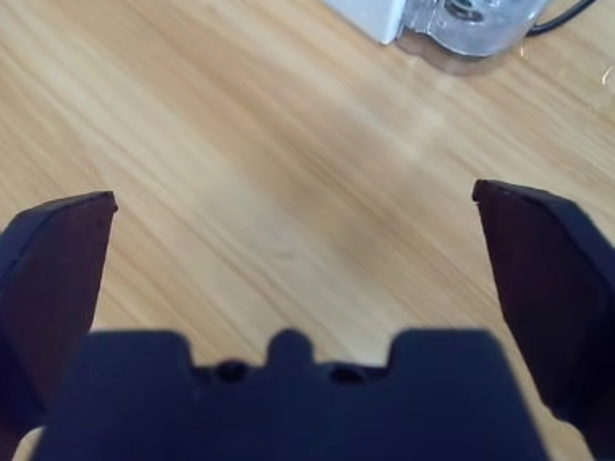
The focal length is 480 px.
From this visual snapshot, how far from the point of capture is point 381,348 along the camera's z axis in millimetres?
291

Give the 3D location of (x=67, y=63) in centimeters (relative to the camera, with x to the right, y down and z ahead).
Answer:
(-17.2, -11.9, 33.5)

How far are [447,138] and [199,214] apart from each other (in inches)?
6.66

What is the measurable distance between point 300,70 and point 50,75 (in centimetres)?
17.8

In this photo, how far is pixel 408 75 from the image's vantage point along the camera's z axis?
326mm

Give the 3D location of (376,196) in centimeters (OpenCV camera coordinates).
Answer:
(4.4, -2.2, 31.0)

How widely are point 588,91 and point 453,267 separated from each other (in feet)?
0.493

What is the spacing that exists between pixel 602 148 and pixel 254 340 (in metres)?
0.252

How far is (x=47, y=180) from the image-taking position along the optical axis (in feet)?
1.040

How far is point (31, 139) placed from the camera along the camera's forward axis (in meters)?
0.323

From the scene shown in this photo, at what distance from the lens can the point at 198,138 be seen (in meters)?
0.321

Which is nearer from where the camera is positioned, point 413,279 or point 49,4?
point 413,279

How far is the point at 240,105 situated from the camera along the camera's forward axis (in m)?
0.325

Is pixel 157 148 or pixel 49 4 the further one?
pixel 49 4

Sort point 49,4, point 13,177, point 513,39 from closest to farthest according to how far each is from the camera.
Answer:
point 513,39 → point 13,177 → point 49,4

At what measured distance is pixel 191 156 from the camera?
31.8 centimetres

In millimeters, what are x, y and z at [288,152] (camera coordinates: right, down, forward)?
(-12, -52, 317)

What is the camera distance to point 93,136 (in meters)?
0.323

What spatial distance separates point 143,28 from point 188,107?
7.3 centimetres

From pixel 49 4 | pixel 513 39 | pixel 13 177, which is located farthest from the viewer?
pixel 49 4

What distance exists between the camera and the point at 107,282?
11.90 inches

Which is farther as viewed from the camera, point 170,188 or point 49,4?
point 49,4

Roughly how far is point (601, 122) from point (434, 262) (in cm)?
14.5
